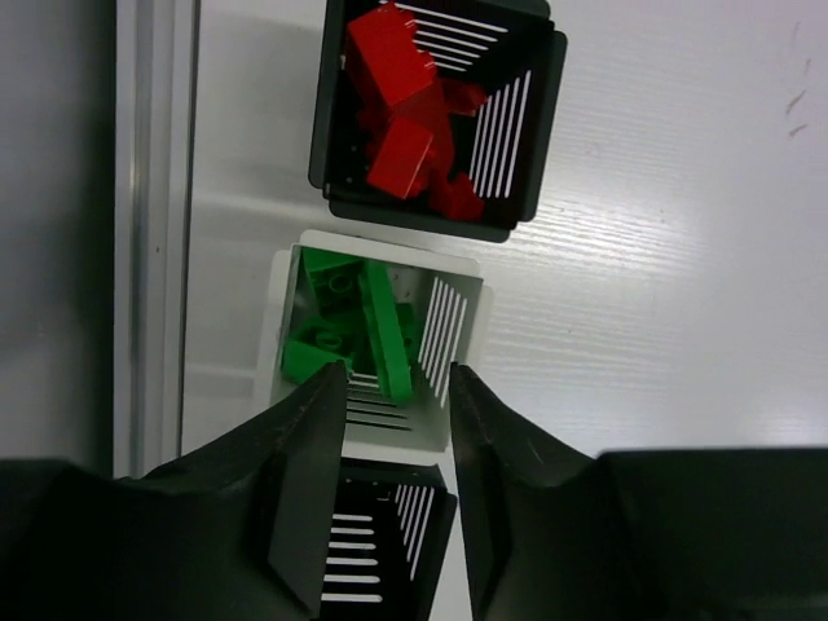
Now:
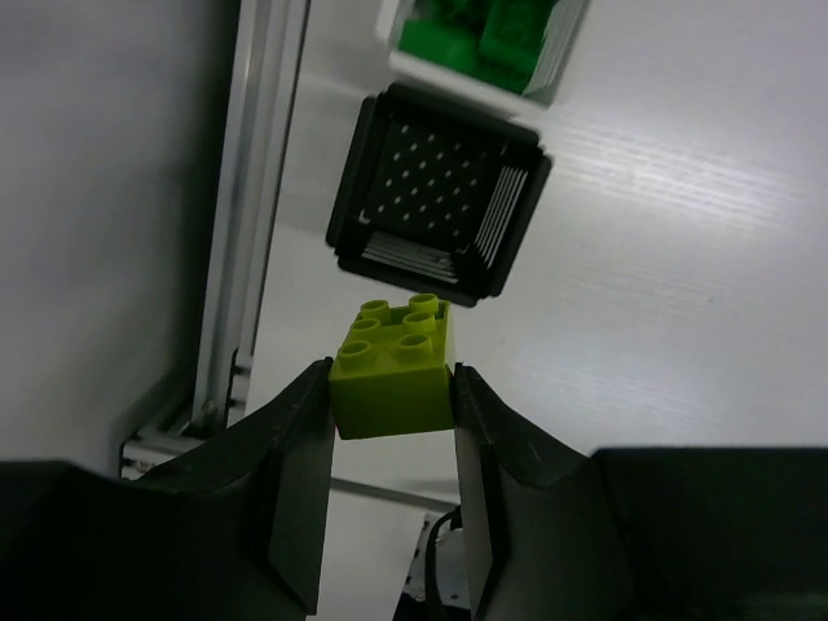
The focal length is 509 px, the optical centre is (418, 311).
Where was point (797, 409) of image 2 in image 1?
hidden
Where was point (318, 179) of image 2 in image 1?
hidden
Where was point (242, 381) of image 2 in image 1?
out of view
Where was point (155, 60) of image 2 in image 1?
[20, 374]
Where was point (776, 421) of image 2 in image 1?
hidden
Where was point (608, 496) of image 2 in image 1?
on the gripper
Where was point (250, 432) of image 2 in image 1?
on the gripper
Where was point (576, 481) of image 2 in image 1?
on the gripper
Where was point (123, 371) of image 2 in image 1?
out of view
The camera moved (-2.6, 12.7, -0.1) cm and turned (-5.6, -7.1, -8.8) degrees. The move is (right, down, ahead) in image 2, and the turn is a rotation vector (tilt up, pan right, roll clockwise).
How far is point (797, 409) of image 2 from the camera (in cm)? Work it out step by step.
Match in image 1: hidden, so can't triangulate
Depth: about 37.5 cm
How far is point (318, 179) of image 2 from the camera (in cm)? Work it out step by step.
Match in image 1: hidden, so can't triangulate
Depth: about 32.4 cm
